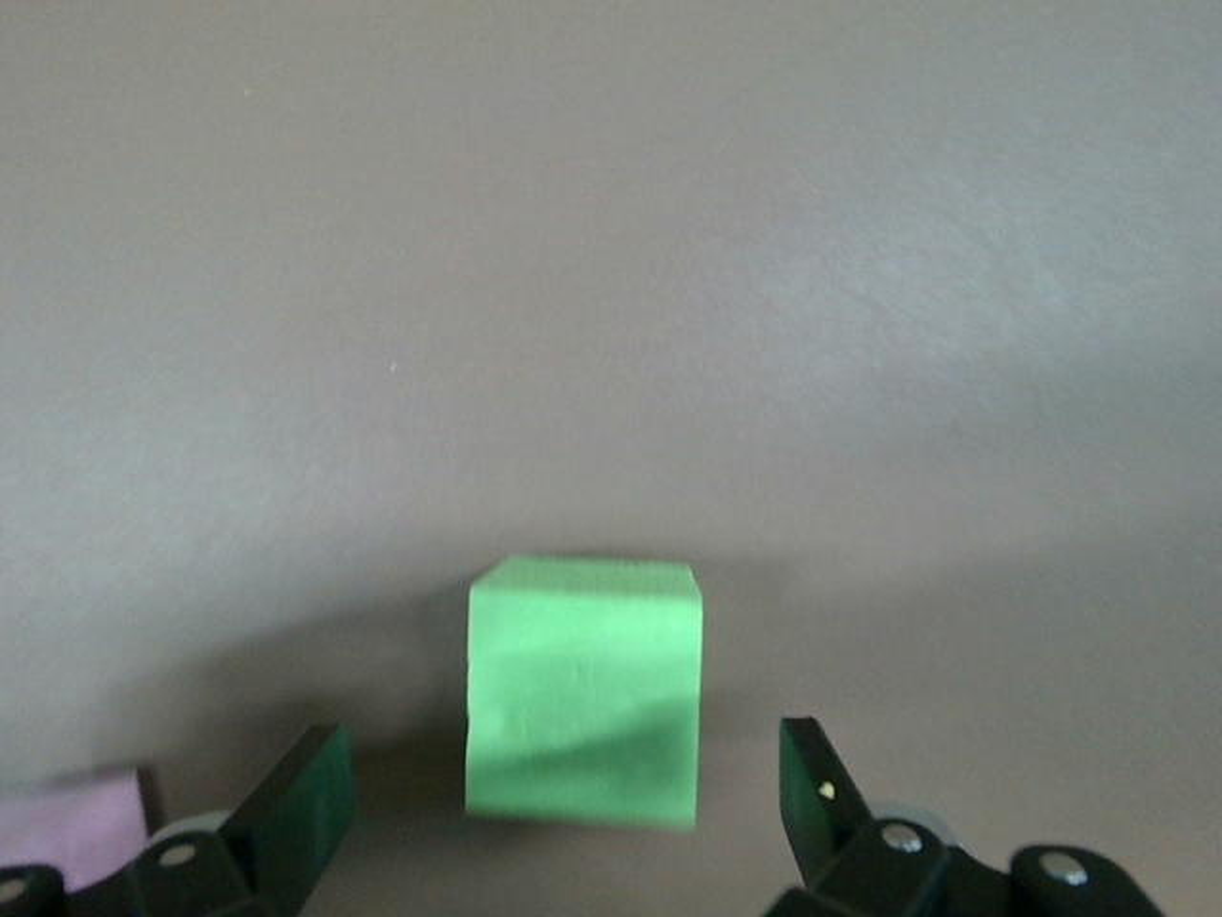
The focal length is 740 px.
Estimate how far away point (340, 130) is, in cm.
24.7
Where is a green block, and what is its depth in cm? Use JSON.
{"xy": [583, 650], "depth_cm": 19.2}
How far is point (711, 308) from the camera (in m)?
0.242
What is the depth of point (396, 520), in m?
0.250
